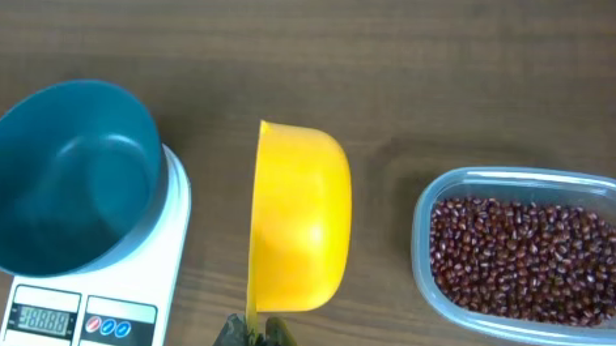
Question: Less than 20 centimeters between the lens and the point at 256,248?
Answer: Yes.

Question: How far does the point at 86,129 lie from the point of view of this shot, in centimetres?
Answer: 38.5

Question: I want to know how far the point at 563,127 is from the camera. In centimetres, please.
Answer: 43.0

Question: Could you estimate how far the yellow scoop at 300,216 is from the camera, in centimetres?
Answer: 10.2

Question: With the scale at 96,327 as zero, what's the depth of the point at 11,52, in centimetres?
Answer: 15.2

Question: Order the point at 272,170 and the point at 415,82 by distance to the camera: which is closest?
Answer: point at 272,170

Question: In this photo, does the point at 250,118 lie less than 25 centimeters from the point the shot was taken from?
Answer: No.

Question: If you measured straight from the yellow scoop at 300,216 to the scale at 96,327 with a ruler, what would you get, in centimetres?
Answer: 33.3

